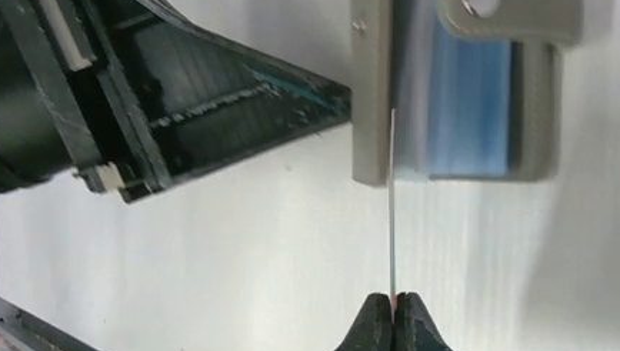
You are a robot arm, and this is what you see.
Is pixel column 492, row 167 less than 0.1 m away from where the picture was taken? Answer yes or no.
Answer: No
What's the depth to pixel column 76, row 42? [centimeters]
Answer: 23.7 cm from the camera.
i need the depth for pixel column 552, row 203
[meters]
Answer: I'd estimate 0.193 m.
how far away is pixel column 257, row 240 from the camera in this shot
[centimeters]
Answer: 33.1 cm from the camera.
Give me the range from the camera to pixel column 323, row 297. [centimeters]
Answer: Looks like 28.8 cm.
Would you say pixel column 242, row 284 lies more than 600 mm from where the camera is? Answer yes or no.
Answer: No
